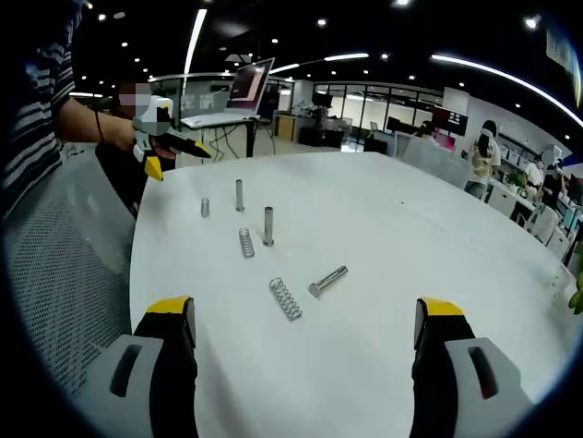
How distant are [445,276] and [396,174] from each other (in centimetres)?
54.9

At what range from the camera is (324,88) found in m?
4.667

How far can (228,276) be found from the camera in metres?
0.221

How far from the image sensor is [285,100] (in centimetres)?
483.0

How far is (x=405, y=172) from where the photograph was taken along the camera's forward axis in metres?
0.717

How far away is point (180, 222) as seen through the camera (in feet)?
1.042

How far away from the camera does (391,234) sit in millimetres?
314

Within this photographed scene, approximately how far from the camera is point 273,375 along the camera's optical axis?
0.124 m

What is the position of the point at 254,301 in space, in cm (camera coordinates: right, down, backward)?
(-4.0, 8.8, -19.3)

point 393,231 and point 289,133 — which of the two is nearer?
point 393,231

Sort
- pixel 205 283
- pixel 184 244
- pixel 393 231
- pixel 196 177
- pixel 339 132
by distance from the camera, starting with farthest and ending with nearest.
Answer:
pixel 339 132
pixel 196 177
pixel 393 231
pixel 184 244
pixel 205 283

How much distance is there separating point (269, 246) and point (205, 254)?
0.306 ft

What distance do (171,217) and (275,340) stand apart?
0.987ft

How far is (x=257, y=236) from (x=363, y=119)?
5.594 m

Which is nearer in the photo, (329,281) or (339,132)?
(329,281)

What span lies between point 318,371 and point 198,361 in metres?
0.106

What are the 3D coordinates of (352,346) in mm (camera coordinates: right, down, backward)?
(56, 120, -148)

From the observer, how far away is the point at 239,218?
0.338 meters

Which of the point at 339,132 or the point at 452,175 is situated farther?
the point at 339,132

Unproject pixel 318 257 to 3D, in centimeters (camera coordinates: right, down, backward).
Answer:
(3.7, 5.2, -26.0)

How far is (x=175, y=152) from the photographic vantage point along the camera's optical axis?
34.3cm

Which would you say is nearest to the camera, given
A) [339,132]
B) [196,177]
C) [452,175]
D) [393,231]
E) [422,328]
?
[422,328]

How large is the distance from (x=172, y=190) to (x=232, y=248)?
0.306 meters
